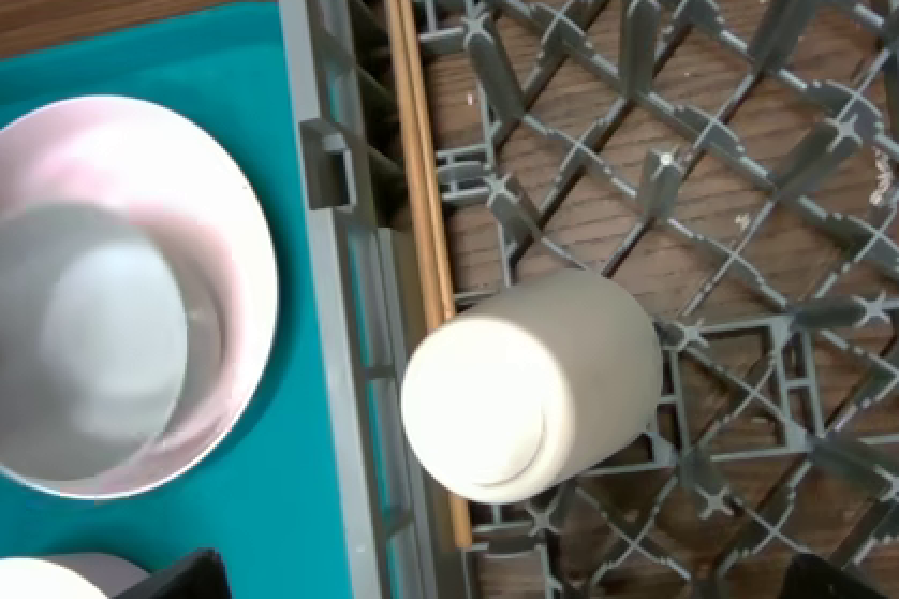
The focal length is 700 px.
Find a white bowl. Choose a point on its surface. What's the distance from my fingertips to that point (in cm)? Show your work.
Where the fingertips would meet: pixel (498, 590), depth ≈ 9.5 cm
White bowl: pixel (65, 301), depth ≈ 33.7 cm
Forward = object depth - fingertip depth = 33.7 - 9.5 = 24.2 cm
Right of the fingertips ≈ -21.1 cm
Down from the fingertips ≈ -5.1 cm
Distance = √(forward² + right² + down²) = √(24.2² + (-21.1)² + (-5.1)²) = 32.5 cm
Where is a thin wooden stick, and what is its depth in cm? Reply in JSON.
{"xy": [423, 190], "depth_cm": 28.8}
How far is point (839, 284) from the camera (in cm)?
27.7
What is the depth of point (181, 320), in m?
0.328
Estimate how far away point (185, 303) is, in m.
0.303
